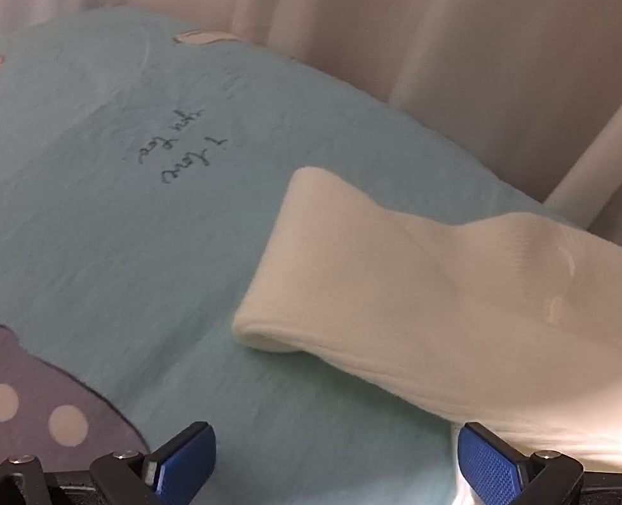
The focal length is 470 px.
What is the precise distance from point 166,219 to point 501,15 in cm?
32.0

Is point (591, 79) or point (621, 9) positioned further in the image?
point (591, 79)

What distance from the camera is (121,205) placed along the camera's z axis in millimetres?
238

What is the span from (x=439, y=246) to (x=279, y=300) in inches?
4.55

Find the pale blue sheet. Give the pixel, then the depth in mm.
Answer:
[46, 227], 214 mm

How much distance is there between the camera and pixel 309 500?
0.151m

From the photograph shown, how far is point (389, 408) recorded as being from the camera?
188 millimetres

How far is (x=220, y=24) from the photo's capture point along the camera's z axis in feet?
1.537

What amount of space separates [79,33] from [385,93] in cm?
31.8

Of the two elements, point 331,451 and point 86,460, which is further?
point 331,451

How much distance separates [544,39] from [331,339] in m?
0.338

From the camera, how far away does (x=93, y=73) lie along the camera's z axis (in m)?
0.344

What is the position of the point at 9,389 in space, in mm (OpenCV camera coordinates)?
(-117, 48, 150)

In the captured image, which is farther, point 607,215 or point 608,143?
point 607,215

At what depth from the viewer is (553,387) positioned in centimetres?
18.0

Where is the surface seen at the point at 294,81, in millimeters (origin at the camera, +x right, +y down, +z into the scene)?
(-15, -150, 398)

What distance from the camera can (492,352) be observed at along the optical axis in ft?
0.640

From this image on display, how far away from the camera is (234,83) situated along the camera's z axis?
0.368 m
